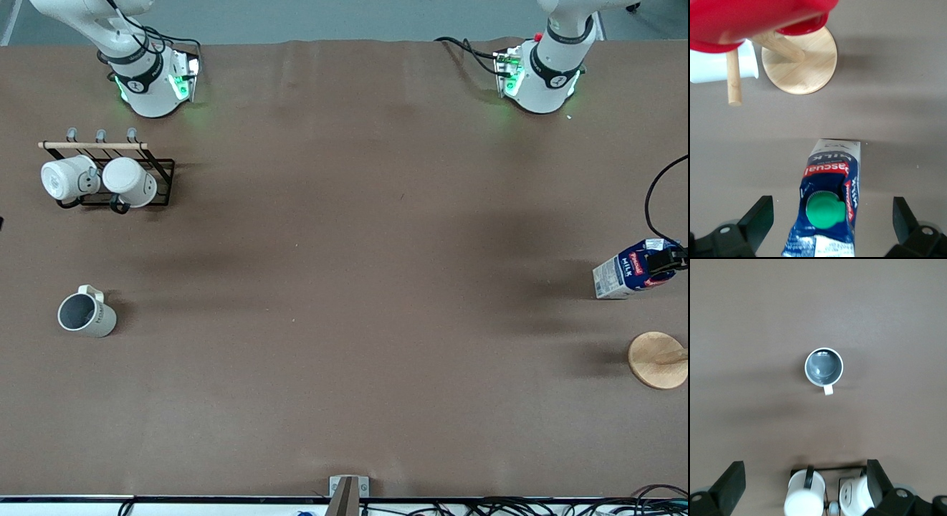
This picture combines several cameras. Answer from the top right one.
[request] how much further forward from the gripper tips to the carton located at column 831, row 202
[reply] About 0.020 metres
